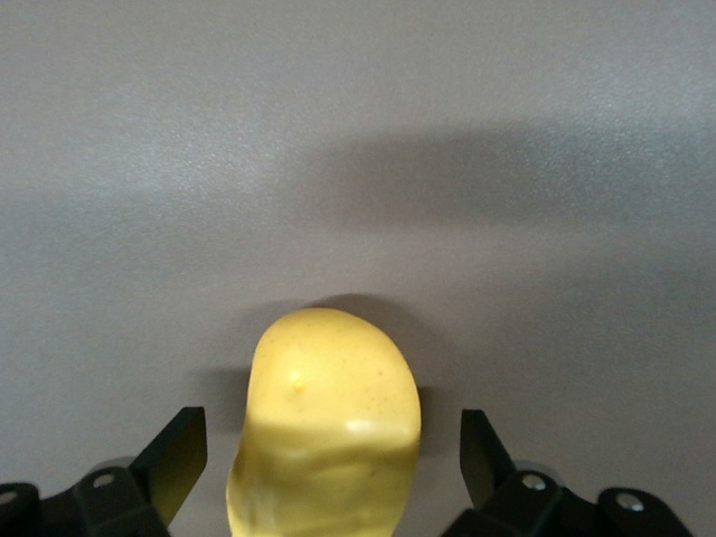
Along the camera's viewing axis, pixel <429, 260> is 14.6 centimeters out.
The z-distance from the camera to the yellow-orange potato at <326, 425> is 12.6 centimeters.
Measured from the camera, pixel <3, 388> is 16.5 centimeters away.
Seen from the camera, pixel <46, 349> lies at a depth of 16.1 centimeters.
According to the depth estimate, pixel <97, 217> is 14.9 centimeters from the camera.
